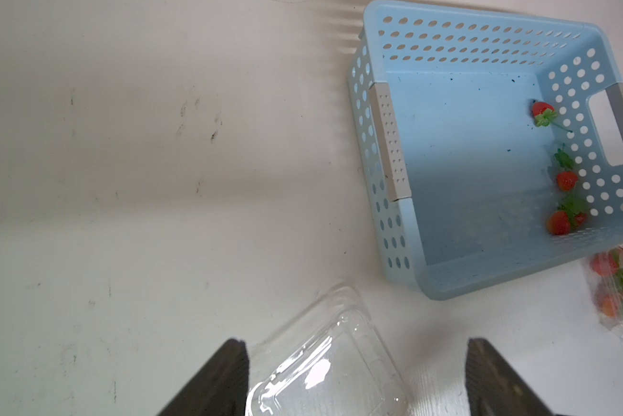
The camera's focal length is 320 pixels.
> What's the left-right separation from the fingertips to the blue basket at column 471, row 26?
The side offset from the fingertips to the blue basket works out to 10.6 centimeters right.
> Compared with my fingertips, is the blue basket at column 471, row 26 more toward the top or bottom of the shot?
The blue basket at column 471, row 26 is nearer the top of the shot than the fingertips.
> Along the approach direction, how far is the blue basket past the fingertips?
To be level with the blue basket, the gripper must still advance 26.4 centimeters.
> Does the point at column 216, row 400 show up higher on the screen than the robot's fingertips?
No.
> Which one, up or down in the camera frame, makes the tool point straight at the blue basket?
In image space, the end effector points at the blue basket after moving up.
